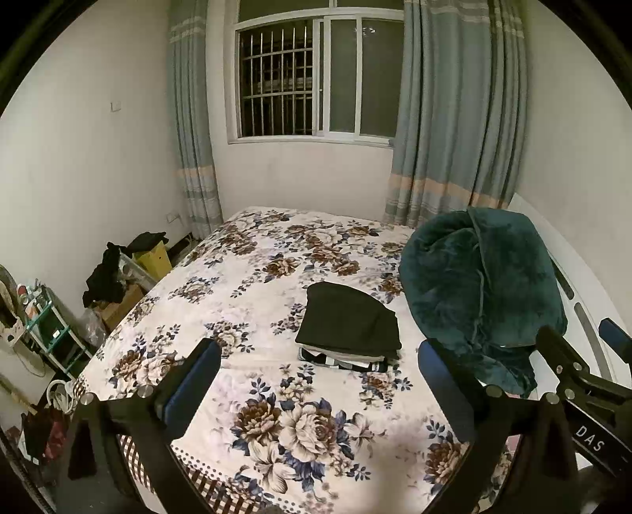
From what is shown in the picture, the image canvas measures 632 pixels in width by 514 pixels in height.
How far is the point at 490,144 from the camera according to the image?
1.126 meters

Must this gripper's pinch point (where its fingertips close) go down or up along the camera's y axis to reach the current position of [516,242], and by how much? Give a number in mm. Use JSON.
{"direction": "up", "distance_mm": 132}

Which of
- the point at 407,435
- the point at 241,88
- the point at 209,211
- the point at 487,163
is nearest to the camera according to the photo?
the point at 407,435

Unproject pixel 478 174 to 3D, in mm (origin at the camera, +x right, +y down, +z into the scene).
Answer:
(1057, -612, 1291)

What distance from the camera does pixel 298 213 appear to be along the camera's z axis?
1668mm

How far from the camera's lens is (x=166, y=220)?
1937mm

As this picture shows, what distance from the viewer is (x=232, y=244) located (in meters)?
1.356

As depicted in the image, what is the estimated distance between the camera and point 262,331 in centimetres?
88.2

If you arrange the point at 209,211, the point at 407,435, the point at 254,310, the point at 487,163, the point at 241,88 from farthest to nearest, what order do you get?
the point at 209,211
the point at 241,88
the point at 487,163
the point at 254,310
the point at 407,435

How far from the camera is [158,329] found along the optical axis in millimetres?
834

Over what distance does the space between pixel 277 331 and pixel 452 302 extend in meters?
0.684

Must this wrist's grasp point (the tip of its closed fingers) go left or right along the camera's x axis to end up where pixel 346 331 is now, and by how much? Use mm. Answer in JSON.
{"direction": "right", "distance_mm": 75}

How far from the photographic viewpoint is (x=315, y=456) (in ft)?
1.722

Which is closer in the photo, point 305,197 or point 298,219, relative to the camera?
point 298,219

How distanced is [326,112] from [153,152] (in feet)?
5.093

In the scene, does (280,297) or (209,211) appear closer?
(280,297)

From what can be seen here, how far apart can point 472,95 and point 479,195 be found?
69.9 centimetres

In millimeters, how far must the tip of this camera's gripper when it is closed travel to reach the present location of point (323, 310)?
620

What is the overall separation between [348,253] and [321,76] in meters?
1.360

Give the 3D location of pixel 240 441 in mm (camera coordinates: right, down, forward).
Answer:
(-234, 514, 536)

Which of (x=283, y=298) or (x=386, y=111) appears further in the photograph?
(x=386, y=111)

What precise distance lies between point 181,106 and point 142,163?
1.950 feet

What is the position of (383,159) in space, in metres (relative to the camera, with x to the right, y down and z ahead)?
(0.447, -0.756, 1.567)

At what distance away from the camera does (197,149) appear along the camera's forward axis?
67.43 inches

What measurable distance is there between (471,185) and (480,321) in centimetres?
103.4

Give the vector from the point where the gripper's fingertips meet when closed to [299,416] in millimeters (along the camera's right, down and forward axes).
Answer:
(-65, 425, 500)

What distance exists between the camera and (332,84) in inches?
56.03
